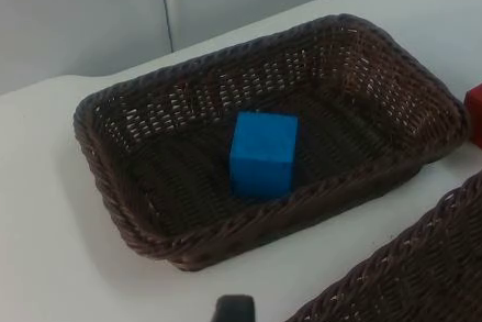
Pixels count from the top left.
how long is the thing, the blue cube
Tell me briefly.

Estimated 0.068m.

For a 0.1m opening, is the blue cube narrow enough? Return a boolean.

true

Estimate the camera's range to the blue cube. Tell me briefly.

0.523m from the camera.

